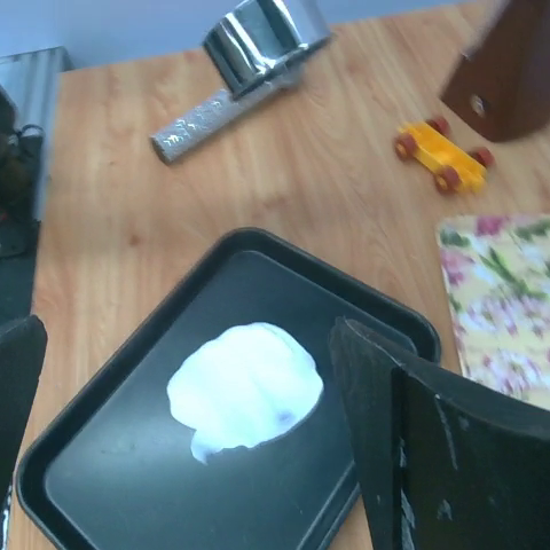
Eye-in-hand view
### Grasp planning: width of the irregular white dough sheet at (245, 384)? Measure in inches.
around 5.3 inches

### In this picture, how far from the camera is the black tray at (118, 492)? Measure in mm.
around 421 millimeters

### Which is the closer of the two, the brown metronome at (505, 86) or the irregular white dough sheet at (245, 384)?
the irregular white dough sheet

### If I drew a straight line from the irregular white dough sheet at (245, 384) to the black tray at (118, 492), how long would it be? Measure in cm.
around 14.5 centimeters

